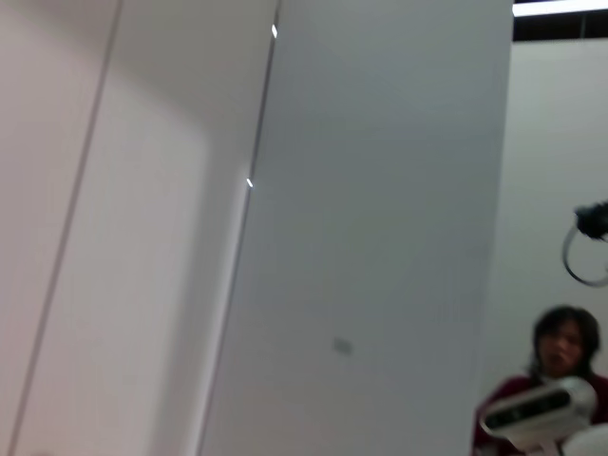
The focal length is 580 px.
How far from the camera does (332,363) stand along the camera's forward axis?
2.894ft

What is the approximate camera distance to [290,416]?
2.893 feet

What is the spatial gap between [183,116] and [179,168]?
67mm

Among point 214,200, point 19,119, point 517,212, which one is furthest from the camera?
point 517,212

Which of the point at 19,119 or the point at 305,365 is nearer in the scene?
the point at 19,119

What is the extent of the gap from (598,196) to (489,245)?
2.34 m

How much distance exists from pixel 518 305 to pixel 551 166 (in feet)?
2.39

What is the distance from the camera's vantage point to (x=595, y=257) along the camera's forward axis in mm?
2650

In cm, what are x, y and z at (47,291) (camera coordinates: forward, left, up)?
(55.0, 23.6, -5.7)

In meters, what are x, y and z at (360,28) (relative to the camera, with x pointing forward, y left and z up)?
(0.962, -0.104, 0.334)

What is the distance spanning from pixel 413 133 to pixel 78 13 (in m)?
0.53

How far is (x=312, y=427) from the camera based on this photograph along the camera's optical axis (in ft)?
2.86

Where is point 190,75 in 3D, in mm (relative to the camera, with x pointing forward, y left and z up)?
(755, 139, 202)

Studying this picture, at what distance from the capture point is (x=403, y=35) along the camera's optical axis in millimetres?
941

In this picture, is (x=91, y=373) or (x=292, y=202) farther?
(x=292, y=202)

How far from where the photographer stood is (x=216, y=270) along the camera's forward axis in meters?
0.88

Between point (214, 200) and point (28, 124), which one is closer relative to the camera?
point (28, 124)

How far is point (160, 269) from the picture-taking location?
0.73 metres

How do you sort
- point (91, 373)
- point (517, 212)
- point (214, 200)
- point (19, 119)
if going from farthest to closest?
1. point (517, 212)
2. point (214, 200)
3. point (91, 373)
4. point (19, 119)

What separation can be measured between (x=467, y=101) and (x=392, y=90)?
0.383ft

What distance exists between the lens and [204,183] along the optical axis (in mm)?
818

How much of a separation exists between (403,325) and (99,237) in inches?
18.32

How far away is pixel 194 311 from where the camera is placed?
82.5 centimetres
